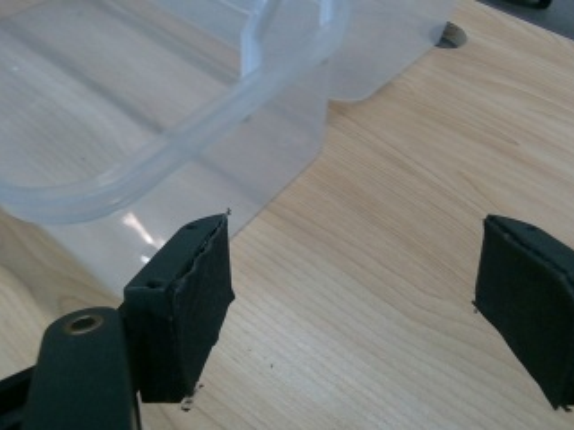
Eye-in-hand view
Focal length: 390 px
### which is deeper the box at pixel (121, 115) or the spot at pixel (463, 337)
the box at pixel (121, 115)

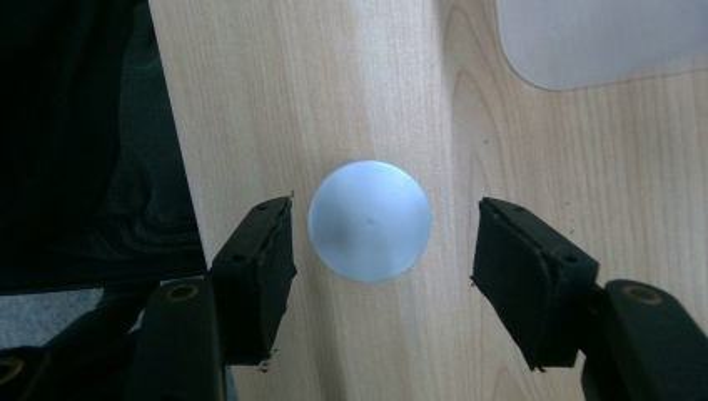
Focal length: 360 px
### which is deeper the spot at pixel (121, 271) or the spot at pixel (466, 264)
the spot at pixel (121, 271)

